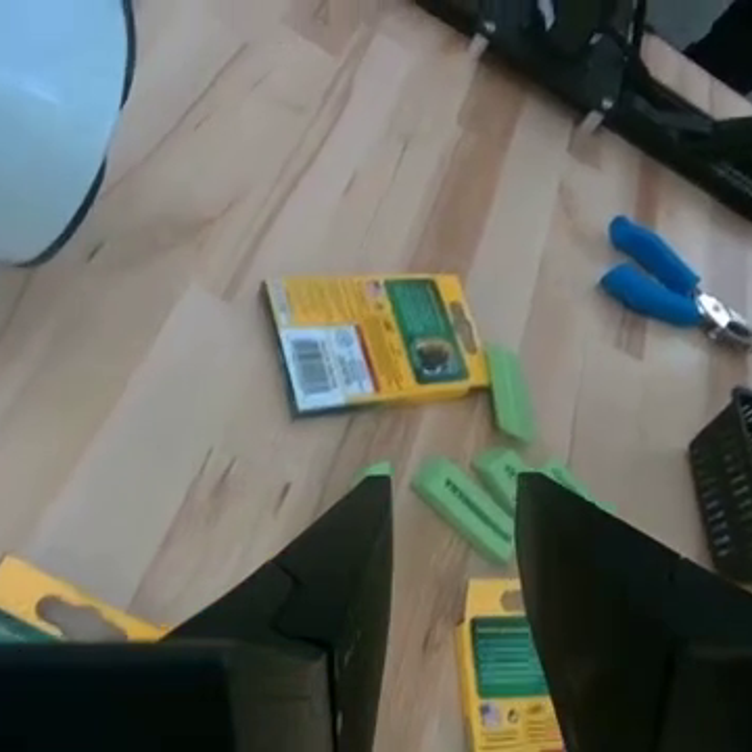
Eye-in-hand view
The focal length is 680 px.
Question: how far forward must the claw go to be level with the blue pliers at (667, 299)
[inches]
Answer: 13.8 inches

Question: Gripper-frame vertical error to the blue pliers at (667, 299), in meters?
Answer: Down by 0.047 meters

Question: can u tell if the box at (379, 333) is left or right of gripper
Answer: Left

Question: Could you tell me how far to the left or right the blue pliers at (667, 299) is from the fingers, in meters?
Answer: Right by 0.169 meters

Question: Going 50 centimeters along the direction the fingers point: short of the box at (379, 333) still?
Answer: No

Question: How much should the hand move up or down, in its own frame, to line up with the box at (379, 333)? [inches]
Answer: Down by 1.6 inches

